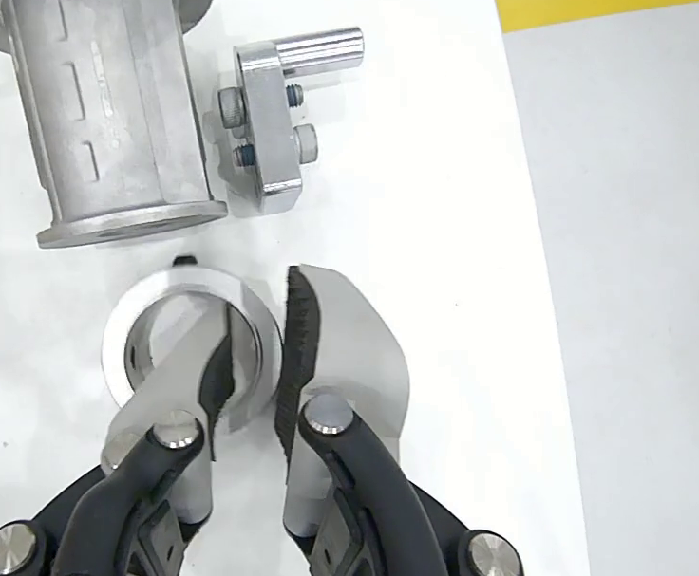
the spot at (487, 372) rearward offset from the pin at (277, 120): 1.5in
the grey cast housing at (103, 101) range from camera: 3.3in
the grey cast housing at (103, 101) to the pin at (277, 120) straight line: 1.6in
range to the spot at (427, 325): 5.7in
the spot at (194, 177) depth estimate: 3.7in
